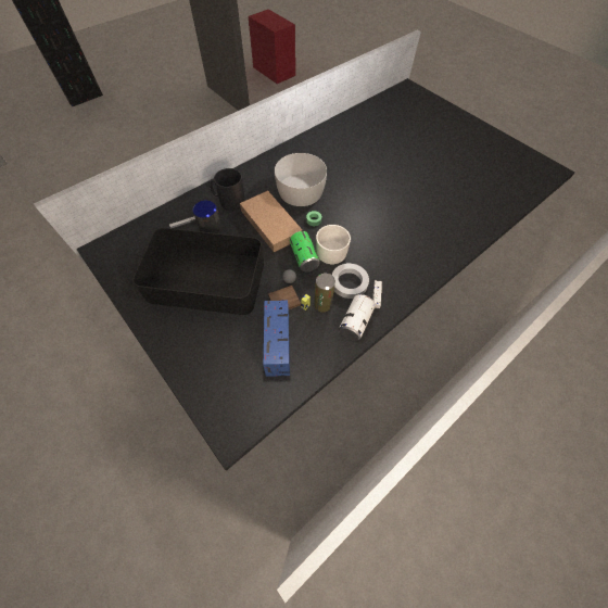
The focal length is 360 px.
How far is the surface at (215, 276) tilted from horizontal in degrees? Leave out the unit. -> 0
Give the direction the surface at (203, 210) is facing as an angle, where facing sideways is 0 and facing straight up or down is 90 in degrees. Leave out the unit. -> 88
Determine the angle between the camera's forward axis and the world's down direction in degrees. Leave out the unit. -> 30
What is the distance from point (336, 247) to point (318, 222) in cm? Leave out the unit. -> 11.5
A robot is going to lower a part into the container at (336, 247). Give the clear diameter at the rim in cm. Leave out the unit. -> 10.0
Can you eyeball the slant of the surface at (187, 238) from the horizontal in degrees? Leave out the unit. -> 90
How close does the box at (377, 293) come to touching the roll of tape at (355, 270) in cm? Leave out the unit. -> 1.8
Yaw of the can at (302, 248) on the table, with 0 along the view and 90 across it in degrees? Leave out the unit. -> 19
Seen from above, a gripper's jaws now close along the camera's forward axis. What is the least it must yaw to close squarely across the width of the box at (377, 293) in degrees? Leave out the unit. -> 81
